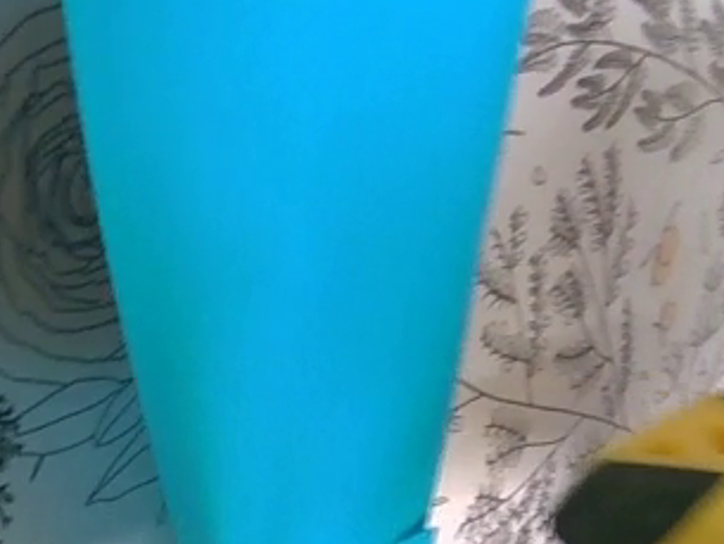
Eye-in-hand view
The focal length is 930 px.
From where the picture was taken, the spot at pixel <350, 65> is about 12 centimeters away.
Relative to the camera, the spot at pixel <535, 457> sits at a depth of 20 centimeters.
In camera coordinates, the paper @ <297, 165> has a depth of 11 centimeters.
In this image, the depth of the spot at pixel <511, 314> is roughly 18 centimeters.
From the viewpoint of this photo, the spot at pixel <39, 51> is 9 centimeters away.
As for the spot at pixel <509, 162> and the spot at pixel <15, 400>, the farther away is the spot at pixel <509, 162>.
The estimated depth of the spot at pixel <67, 462> from the camera is 10 centimeters.
The direct distance between the spot at pixel <67, 462> and the paper @ <297, 165> works out to 4 centimeters.
